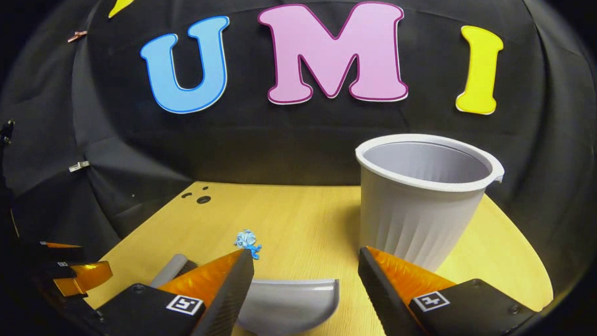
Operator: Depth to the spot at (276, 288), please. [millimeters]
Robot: 319 millimeters.
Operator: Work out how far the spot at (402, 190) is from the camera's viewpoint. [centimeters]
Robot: 20.5 centimeters.
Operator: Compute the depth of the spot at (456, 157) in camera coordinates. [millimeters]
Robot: 280 millimeters.
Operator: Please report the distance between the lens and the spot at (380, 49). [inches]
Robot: 15.1 inches.
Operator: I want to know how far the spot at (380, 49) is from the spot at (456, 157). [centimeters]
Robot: 31.7 centimeters.
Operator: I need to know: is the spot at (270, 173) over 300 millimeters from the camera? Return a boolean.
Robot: True
